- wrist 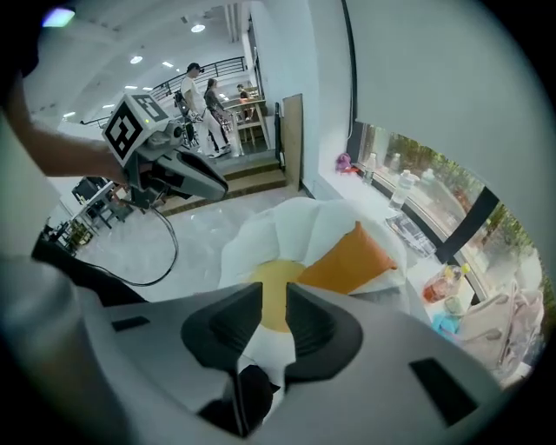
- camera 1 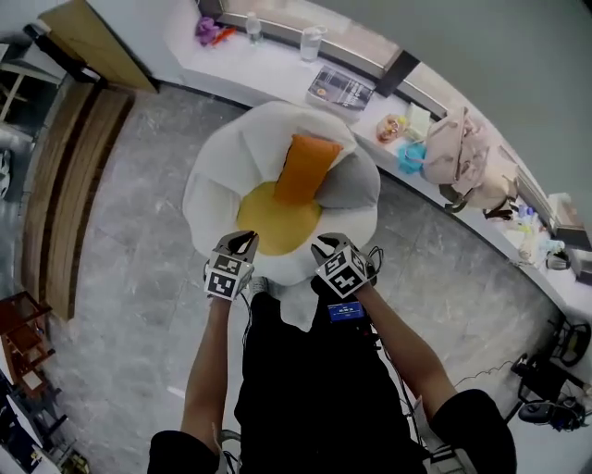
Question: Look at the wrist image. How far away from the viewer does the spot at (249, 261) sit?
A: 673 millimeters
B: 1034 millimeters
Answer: A: 673 millimeters

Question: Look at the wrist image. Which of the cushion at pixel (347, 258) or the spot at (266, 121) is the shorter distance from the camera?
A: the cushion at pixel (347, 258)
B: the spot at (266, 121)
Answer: A: the cushion at pixel (347, 258)

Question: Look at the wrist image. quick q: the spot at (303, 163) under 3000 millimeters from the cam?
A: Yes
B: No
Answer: A: Yes

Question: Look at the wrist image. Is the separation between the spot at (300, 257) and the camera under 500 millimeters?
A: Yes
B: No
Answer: B: No

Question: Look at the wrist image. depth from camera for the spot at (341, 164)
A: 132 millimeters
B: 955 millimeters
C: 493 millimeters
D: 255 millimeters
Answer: B: 955 millimeters

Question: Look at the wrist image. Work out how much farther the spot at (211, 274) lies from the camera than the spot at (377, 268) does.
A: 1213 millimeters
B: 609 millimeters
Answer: B: 609 millimeters

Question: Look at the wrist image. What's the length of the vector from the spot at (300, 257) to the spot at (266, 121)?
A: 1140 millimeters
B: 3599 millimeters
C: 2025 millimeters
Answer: C: 2025 millimeters

